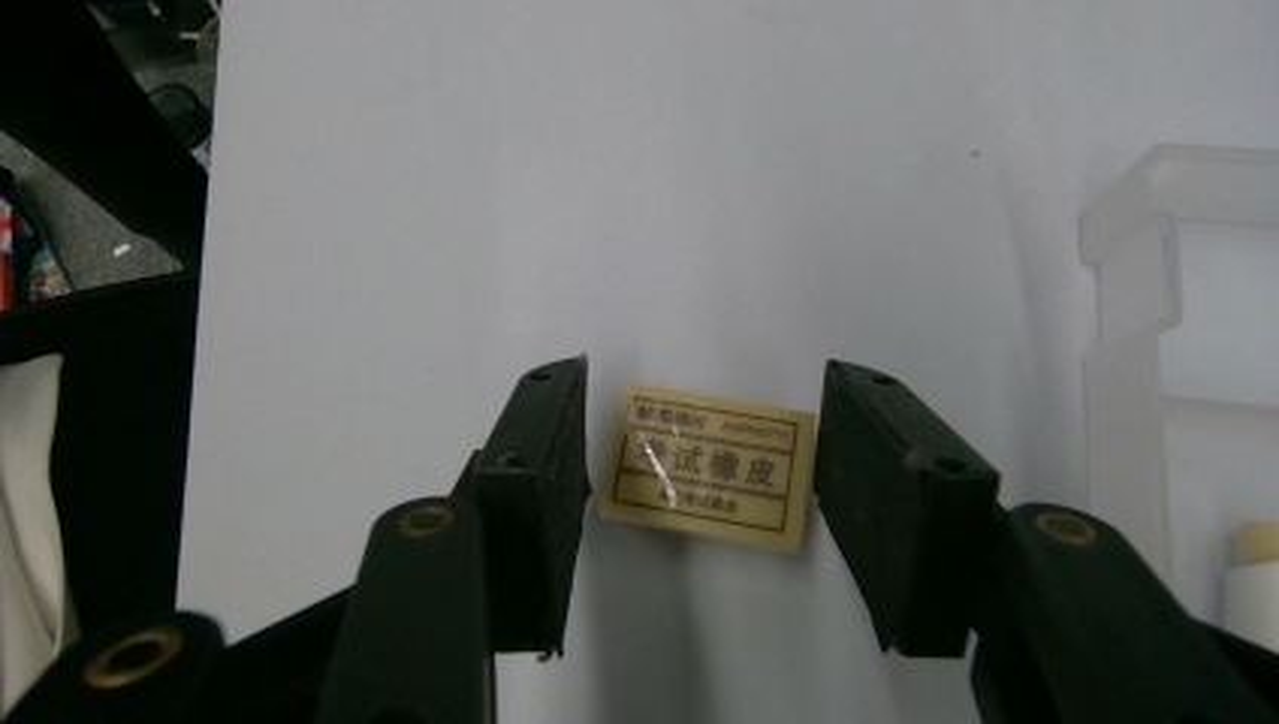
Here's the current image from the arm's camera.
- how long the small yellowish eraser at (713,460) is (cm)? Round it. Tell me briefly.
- Judging from the image, the small yellowish eraser at (713,460) is about 3 centimetres long.
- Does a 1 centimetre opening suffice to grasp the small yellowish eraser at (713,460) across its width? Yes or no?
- no
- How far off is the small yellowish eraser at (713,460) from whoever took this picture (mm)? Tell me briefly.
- The camera sees the small yellowish eraser at (713,460) at a depth of 106 millimetres.
